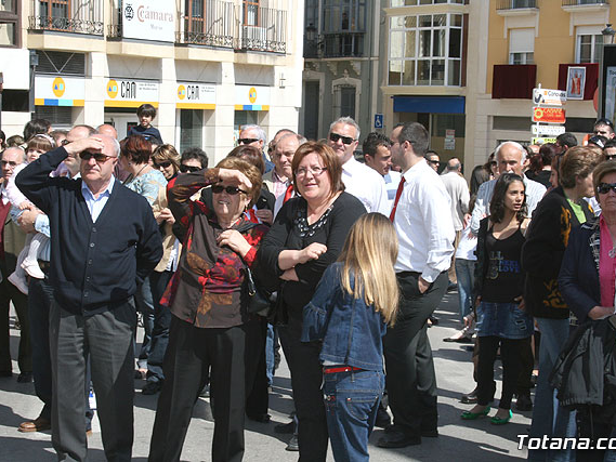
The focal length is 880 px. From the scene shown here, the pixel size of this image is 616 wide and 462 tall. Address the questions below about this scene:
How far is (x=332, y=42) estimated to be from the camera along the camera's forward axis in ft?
142

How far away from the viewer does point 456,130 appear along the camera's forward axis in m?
39.5

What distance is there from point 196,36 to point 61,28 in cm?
528

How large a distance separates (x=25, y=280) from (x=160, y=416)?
1990mm

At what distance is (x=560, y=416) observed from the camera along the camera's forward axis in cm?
531

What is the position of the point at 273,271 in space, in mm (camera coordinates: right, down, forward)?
(-199, 231, 5063)

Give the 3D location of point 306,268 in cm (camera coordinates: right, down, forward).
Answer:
(-1, 22, 500)

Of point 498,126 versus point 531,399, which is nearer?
point 531,399

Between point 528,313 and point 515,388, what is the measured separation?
5.32ft

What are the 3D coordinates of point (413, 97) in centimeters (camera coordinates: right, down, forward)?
(483, -612, 4043)

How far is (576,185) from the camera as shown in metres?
5.76

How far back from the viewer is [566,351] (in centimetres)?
501

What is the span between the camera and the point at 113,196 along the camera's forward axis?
5510 mm

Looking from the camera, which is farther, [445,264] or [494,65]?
[494,65]

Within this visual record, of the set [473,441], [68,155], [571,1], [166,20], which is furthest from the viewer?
[571,1]

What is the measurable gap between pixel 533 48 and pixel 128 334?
33.3 meters

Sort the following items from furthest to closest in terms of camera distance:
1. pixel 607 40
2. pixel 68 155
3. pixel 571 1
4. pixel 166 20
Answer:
1. pixel 571 1
2. pixel 166 20
3. pixel 607 40
4. pixel 68 155

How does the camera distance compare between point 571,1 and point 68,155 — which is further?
point 571,1

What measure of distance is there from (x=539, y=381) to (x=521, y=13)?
32.7 meters

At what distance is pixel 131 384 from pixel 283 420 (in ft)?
5.41

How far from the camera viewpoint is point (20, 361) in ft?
25.2

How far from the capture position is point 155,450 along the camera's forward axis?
5310mm

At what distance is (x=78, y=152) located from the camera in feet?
17.5
